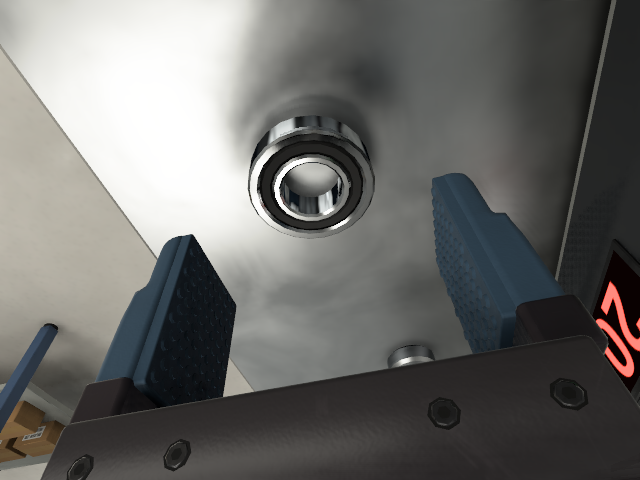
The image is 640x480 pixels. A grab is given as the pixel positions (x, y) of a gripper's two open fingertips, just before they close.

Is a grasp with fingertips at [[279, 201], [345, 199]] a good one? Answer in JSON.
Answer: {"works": false, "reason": "too_narrow"}

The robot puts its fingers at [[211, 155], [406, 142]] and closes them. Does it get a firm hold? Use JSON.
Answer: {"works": true}

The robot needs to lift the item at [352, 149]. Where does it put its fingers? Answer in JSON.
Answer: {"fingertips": [[224, 179], [396, 170]]}

